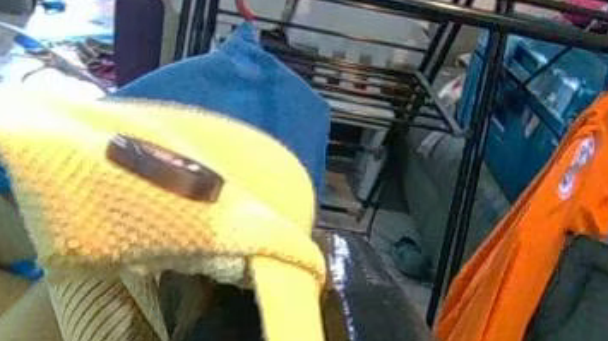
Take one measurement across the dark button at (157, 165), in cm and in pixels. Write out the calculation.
Actual size: about 1.1 cm
Edges: (109, 145), (220, 192)
Apparent size = sqrt((220 - 109)^2 + (192 - 145)^2) = 121 px
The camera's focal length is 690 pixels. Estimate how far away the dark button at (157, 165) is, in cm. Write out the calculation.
Distance from the camera = focal length * actual size / apparent size = 690 * 1.1 / 121 = 6.3 cm
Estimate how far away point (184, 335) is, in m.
0.065
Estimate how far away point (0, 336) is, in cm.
9.7
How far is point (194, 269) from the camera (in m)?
0.065
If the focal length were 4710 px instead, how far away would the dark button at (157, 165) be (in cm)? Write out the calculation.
Distance from the camera = focal length * actual size / apparent size = 4710 * 1.1 / 121 = 42.8 cm
